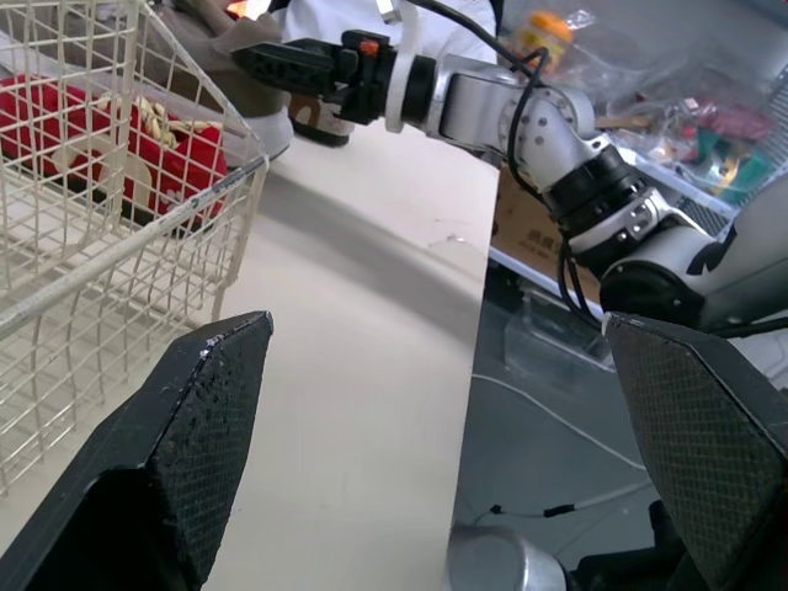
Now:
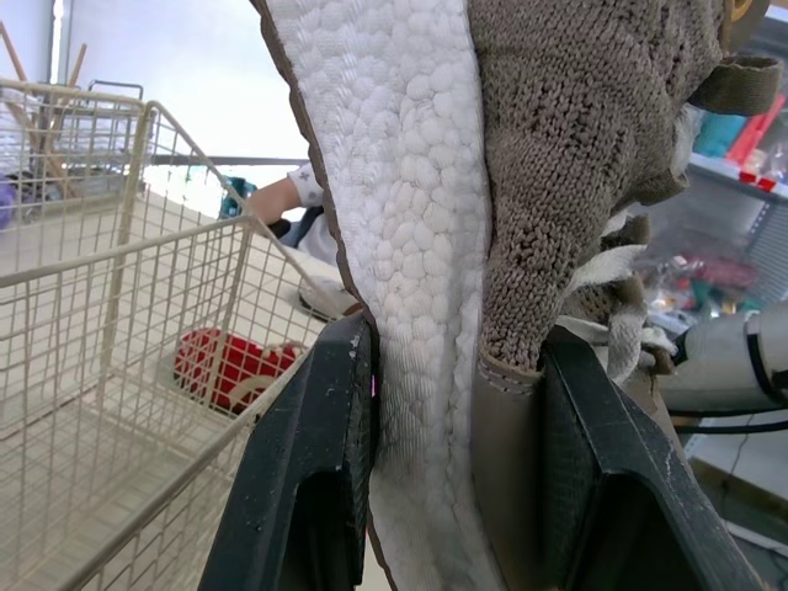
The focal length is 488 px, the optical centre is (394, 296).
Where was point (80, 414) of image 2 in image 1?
out of view
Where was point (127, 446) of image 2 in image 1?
out of view
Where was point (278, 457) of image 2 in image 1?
on the gripper
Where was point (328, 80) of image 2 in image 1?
out of view
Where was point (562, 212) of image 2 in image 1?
out of view
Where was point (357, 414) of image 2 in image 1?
on the gripper
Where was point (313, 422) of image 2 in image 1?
on the gripper
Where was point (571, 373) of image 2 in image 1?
on the gripper
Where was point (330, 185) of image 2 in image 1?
moved
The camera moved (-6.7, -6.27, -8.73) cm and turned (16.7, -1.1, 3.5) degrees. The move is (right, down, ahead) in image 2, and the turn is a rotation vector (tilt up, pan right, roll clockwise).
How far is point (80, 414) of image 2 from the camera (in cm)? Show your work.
In image 1: out of view, so can't triangulate
Depth by eye: about 34.2 cm
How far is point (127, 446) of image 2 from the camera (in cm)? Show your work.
In image 1: out of view, so can't triangulate
Depth by eye: about 33.4 cm
